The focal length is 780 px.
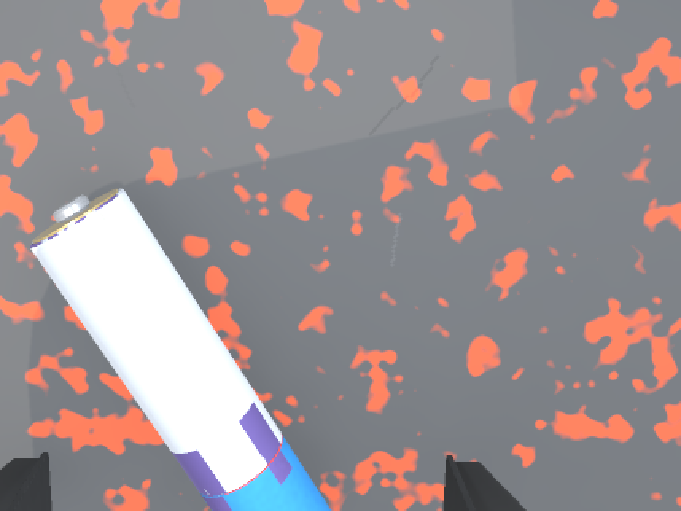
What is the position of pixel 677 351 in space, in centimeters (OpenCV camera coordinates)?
(3.8, 1.1, 9.1)

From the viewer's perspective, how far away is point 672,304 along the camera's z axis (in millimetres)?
90

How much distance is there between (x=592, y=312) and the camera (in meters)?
0.089

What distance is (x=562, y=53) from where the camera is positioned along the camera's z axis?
3.17 inches

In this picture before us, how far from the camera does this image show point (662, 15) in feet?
0.264

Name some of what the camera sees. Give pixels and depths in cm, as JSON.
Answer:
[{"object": "battery", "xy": [186, 384], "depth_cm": 7.5}]

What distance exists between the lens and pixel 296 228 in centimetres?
8.3

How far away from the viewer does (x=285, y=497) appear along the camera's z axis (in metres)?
0.080

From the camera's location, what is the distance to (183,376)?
2.94 inches

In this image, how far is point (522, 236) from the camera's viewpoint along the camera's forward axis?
86 mm
